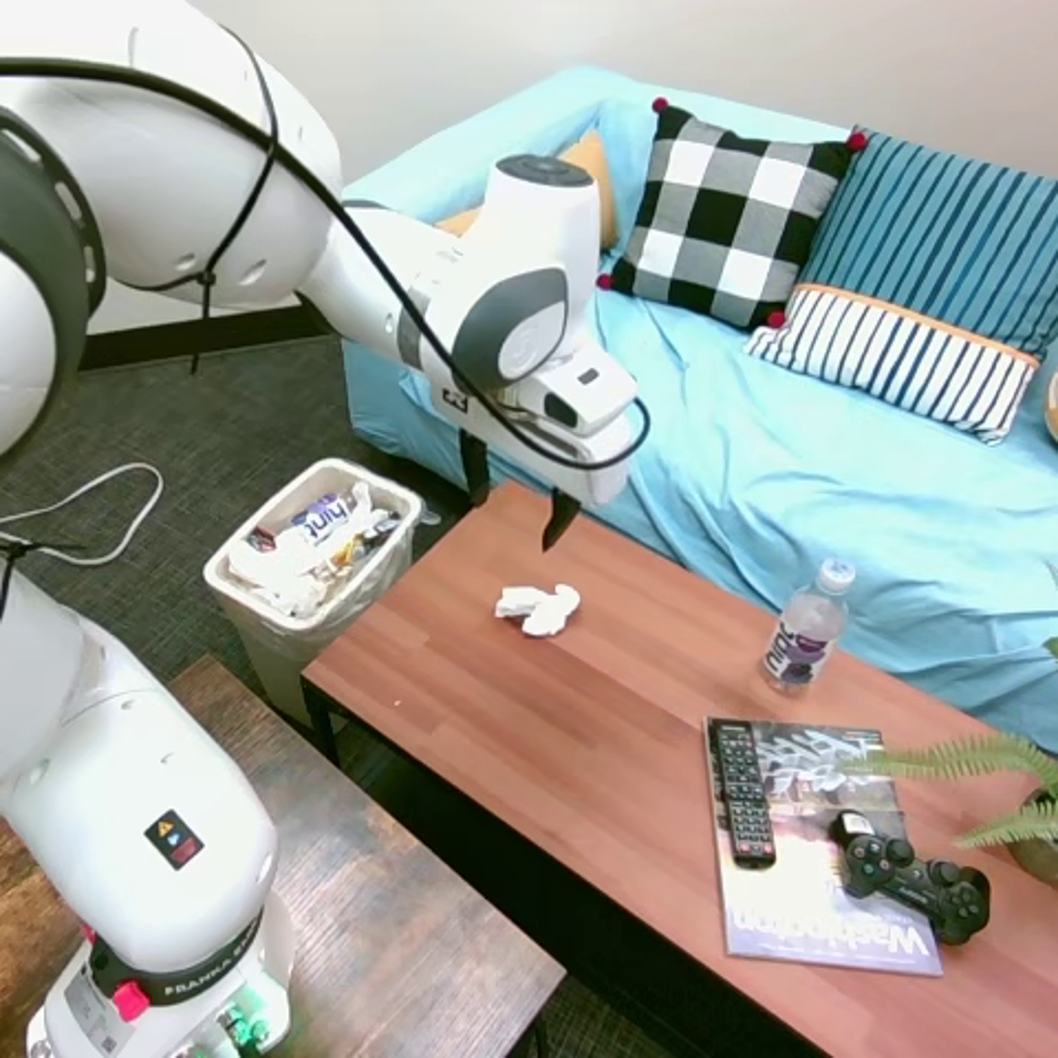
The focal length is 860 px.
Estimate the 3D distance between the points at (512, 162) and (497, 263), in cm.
8.4
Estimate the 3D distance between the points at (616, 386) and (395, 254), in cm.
20.2
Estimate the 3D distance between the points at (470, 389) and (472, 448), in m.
0.23
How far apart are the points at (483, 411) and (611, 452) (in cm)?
12.9
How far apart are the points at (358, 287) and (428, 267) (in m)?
0.06
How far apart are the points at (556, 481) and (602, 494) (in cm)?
5.6
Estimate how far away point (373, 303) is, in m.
0.58
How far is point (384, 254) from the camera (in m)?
0.57
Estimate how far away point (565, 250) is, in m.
0.58
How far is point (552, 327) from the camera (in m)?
0.58
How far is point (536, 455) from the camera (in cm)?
72.6
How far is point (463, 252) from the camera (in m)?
0.56
